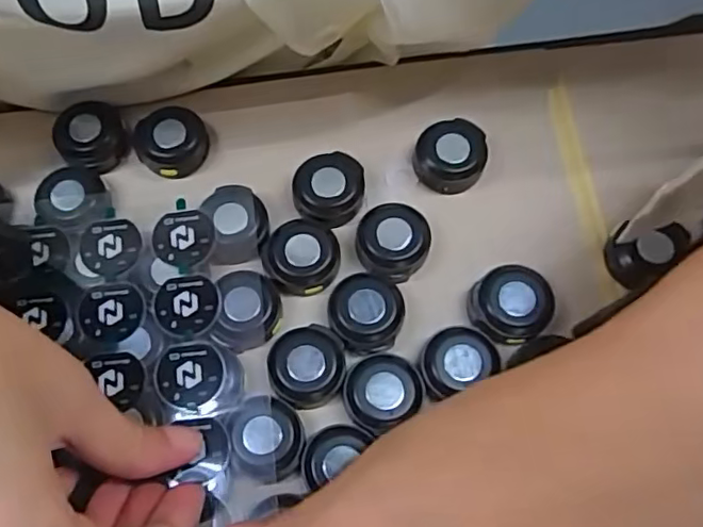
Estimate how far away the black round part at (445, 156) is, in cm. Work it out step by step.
Edge pixels: (449, 119), (449, 195)
Real size: about 3.2 cm
Apparent size = 195 - 119 = 76 px
Focal length: about 620 px
Depth = focal length * real size / apparent size = 620 * 3.2 / 76 = 26.1 cm
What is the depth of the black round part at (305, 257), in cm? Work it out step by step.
Edge pixels: (261, 257), (340, 257)
Real size: about 3.1 cm
Apparent size = 340 - 261 = 79 px
Depth = focal length * real size / apparent size = 620 * 3.1 / 79 = 24.3 cm
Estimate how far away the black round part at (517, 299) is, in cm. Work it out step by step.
Edge pixels: (467, 305), (556, 305)
Real size: about 3.4 cm
Apparent size = 556 - 467 = 89 px
Depth = focal length * real size / apparent size = 620 * 3.4 / 89 = 23.7 cm
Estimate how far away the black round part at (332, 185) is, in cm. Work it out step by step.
Edge pixels: (332, 152), (332, 228)
Real size: about 3.2 cm
Apparent size = 228 - 152 = 76 px
Depth = focal length * real size / apparent size = 620 * 3.2 / 76 = 26.1 cm
